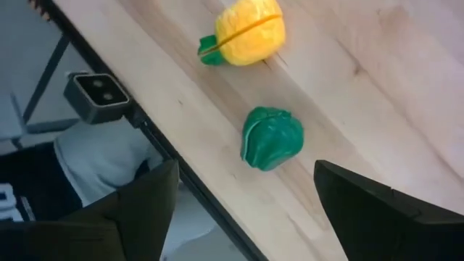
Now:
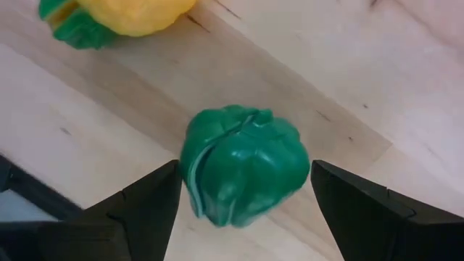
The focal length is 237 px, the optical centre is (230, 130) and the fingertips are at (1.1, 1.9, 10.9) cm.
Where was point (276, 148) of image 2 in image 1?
[289, 130]
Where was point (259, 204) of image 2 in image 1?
[274, 154]
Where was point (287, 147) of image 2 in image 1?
[294, 131]
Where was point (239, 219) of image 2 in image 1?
[264, 162]
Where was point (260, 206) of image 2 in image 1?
[275, 155]
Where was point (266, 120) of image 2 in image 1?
[287, 116]
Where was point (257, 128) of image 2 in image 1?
[283, 119]
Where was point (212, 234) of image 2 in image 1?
[243, 180]
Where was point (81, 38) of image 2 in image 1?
[210, 60]
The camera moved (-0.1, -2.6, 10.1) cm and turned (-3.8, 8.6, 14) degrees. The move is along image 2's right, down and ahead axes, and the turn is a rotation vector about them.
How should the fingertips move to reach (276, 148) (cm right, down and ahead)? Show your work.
Same point in image 1: (289, 130)
Lens distortion: small
Corrected for the turn = (289, 130) rotated by (3.8, -8.6, -14) degrees = (249, 105)
Disparity in y = 105 − 148 = -43 px
Pixels from centre = 105 − 130 = -25 px
Depth = (focal length × move down − pixels from centre × move ahead) / disparity = (237 × (-2.6) − (-25) × 10.1) / (-43) = (-616.2 − (-252.5)) / (-43) = -363.7 / (-43) = 8.5 cm
Right of the camera = (x − centre x) × depth / focal length = (276 − 230) × 8.5 / 237 = 1.6 cm
Down from the camera = (y − centre y) × depth / focal length = (148 − 130) × 8.5 / 237 = 0.6 cm
Offset = (right, down, depth) − fingertips = (1.6, 0.6, 8.5) − (1.1, 1.9, 10.9) = (0.5, -1.3, -2.4) cm
Between the fingers? no
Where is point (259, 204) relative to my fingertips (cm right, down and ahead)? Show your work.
Same point in image 1: (274, 154)
Lens distortion: small
Corrected for the turn = (274, 154) rotated by (3.8, -8.6, -14) degrees = (241, 131)
Disparity in y = 131 − 204 = -73 px
Pixels from centre = 131 − 130 = 1 px
Depth = (focal length × move down − pixels from centre × move ahead) / disparity = (237 × (-2.6) − 1 × 10.1) / (-73) = (-616.2 − 10.1) / (-73) = -626.3 / (-73) = 8.6 cm
Right of the camera = (x − centre x) × depth / focal length = (259 − 230) × 8.6 / 237 = 1.1 cm
Down from the camera = (y − centre y) × depth / focal length = (204 − 130) × 8.6 / 237 = 2.7 cm
Offset = (right, down, depth) − fingertips = (1.1, 2.7, 8.6) − (1.1, 1.9, 10.9) = (0.0, 0.8, -2.3) cm
Between the fingers? yes
